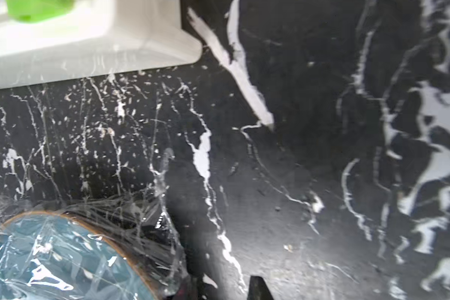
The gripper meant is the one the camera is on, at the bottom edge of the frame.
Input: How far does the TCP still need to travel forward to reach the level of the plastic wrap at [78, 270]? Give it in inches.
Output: 2.5 inches
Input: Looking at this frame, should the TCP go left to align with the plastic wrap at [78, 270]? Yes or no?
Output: yes
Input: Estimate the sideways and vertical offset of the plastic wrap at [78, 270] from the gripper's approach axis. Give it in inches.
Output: left 4.2 inches, then down 2.7 inches
